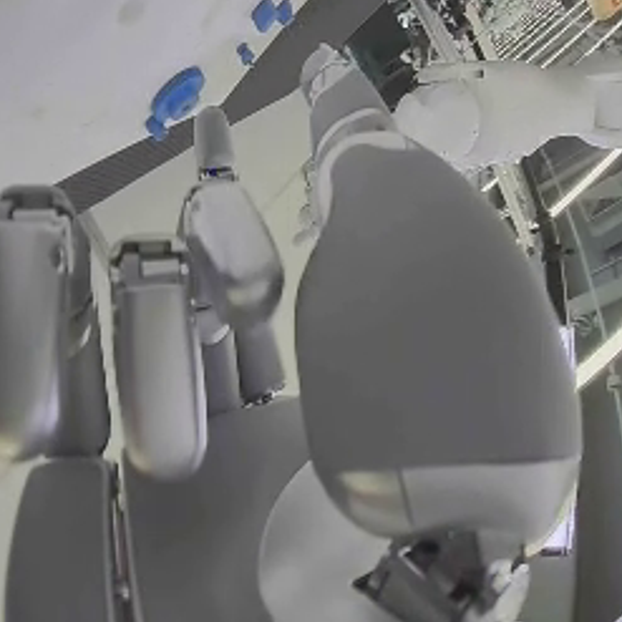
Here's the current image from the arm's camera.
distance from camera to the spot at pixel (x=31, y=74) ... 13 cm
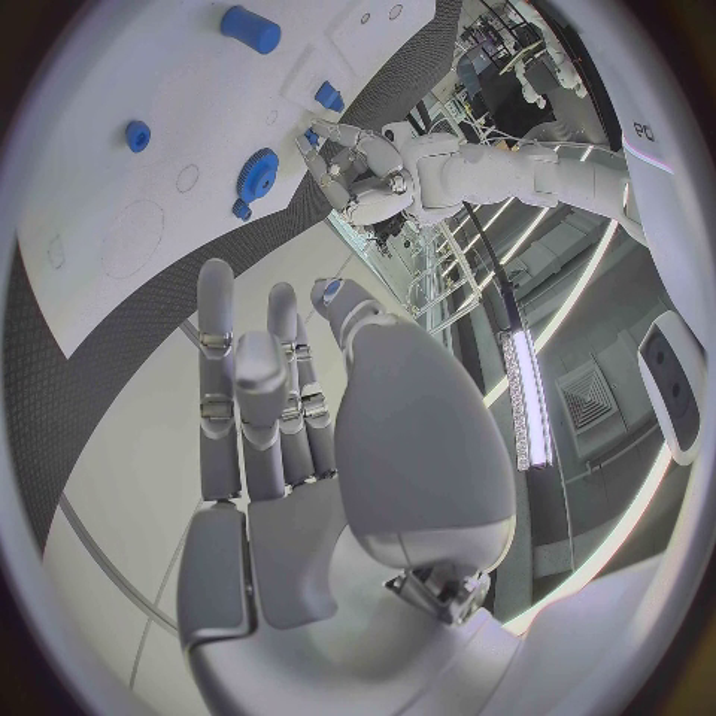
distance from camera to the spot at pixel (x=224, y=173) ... 15 cm
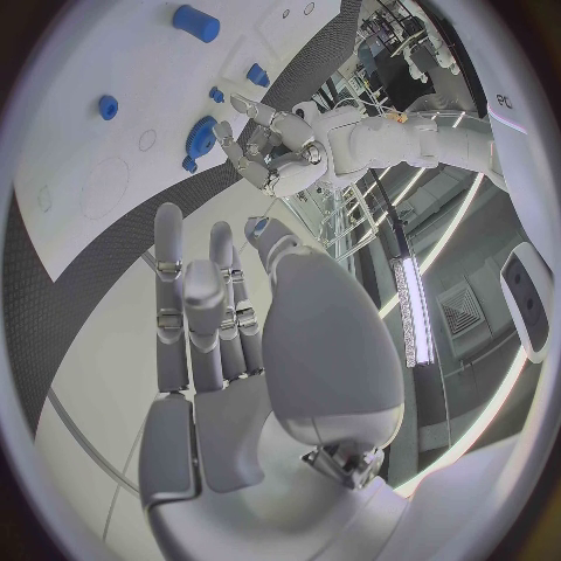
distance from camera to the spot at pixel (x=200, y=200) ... 41 cm
